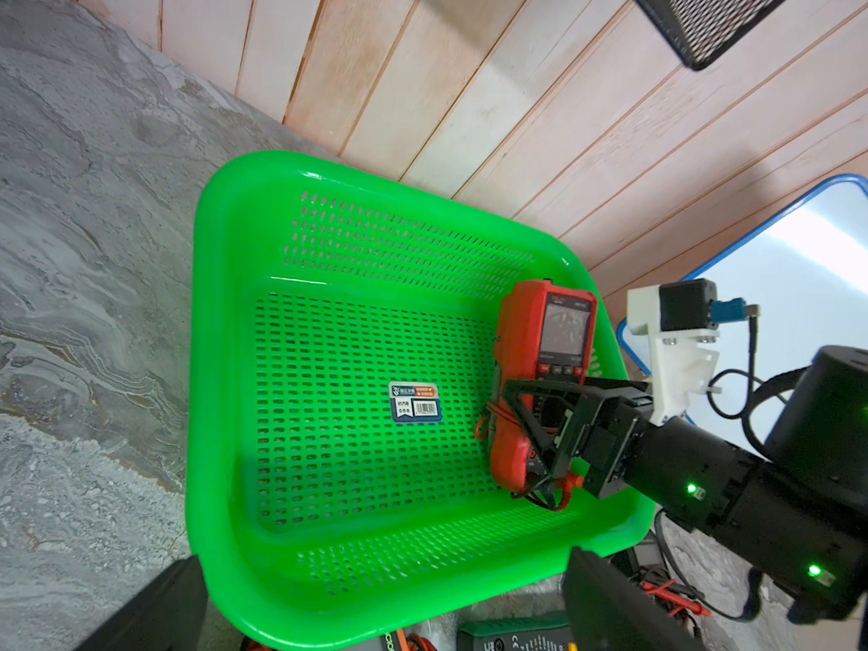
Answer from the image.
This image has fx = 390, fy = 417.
How far to the left or right of where the gripper is pointing is the red multimeter near (551, 339), in millimetres? Roughly is fine.
Answer:
For the red multimeter near (551, 339): 138 mm right.
Tell me whether the jaws would still fall short of the red multimeter near (551, 339) once pushed 150 mm along their axis. (yes/no)
Answer:
yes
